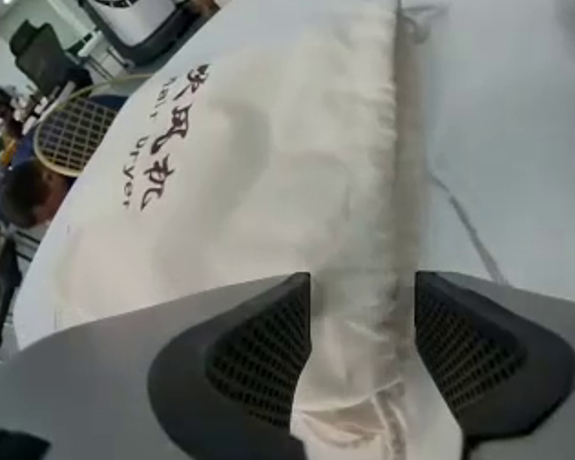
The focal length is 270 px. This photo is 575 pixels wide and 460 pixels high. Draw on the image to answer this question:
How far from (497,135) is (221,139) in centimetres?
15.6

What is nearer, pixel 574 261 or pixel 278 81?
pixel 574 261

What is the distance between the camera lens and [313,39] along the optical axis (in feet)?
0.46

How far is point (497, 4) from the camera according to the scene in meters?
0.13

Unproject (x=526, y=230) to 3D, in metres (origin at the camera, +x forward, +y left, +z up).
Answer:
(0.102, -0.109, -0.008)

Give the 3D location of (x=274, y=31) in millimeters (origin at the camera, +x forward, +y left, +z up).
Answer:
(249, 24, 207)

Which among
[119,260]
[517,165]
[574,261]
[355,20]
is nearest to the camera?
[574,261]

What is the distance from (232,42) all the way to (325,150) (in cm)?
24.5

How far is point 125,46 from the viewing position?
2389 millimetres

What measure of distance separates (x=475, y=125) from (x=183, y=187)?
0.17m

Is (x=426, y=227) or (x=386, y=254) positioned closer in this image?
(x=386, y=254)

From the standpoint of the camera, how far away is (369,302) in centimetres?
10.3

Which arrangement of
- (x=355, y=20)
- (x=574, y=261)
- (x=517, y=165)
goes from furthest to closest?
1. (x=355, y=20)
2. (x=517, y=165)
3. (x=574, y=261)

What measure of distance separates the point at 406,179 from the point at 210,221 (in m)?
0.10

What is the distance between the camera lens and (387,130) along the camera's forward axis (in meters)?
0.12

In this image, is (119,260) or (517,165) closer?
(517,165)

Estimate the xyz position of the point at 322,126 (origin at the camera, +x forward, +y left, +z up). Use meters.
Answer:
(0.132, -0.016, 0.051)

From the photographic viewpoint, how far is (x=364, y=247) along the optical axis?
10.9 centimetres

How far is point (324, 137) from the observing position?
0.13m

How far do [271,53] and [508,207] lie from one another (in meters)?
0.16

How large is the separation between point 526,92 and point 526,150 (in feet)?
0.15

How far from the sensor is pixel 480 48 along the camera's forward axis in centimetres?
13.3

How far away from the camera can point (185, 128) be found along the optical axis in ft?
0.53
